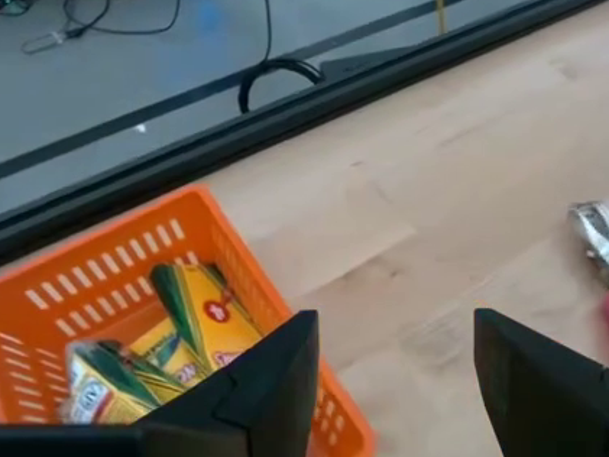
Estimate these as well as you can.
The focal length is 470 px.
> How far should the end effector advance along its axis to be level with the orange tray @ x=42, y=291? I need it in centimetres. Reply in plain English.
9.8 centimetres along the approach axis.
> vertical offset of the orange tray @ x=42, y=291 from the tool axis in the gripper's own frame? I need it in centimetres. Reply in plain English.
You'd move 3.9 centimetres down.
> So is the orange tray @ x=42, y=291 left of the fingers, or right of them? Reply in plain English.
For the orange tray @ x=42, y=291, it's left.
